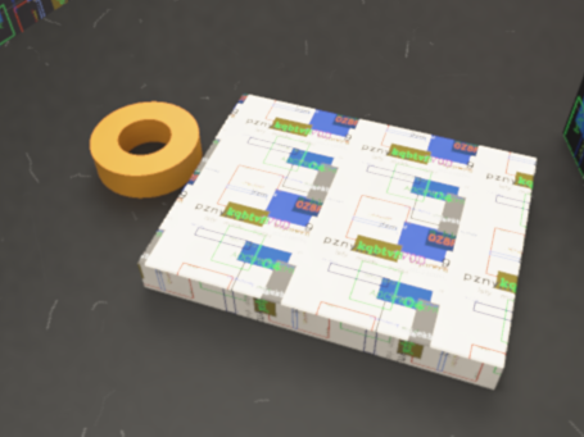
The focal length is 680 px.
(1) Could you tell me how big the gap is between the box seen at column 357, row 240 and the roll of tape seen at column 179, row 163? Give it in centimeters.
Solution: Roughly 1.0 centimetres
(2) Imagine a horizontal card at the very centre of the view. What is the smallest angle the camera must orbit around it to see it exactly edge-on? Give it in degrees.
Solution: Roughly 50 degrees
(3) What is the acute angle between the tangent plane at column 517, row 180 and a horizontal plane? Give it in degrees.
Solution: Roughly 0 degrees
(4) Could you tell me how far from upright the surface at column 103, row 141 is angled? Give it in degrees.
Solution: Roughly 90 degrees
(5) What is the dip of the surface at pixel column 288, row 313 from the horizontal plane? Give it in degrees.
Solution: Roughly 89 degrees
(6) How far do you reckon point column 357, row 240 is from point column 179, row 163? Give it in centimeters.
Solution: Roughly 11.6 centimetres
